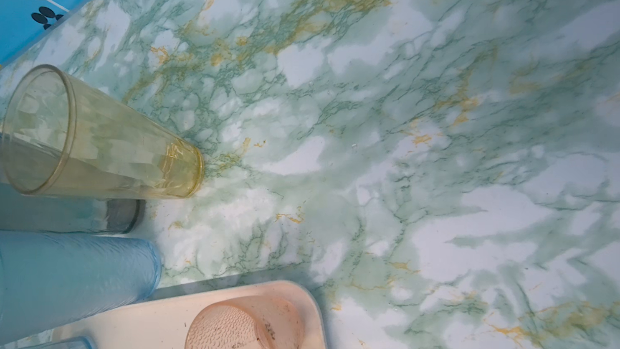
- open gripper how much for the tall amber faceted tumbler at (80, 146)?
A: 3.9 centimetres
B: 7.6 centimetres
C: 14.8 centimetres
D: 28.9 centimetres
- B
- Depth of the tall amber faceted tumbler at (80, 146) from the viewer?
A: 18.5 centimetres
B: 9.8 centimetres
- A
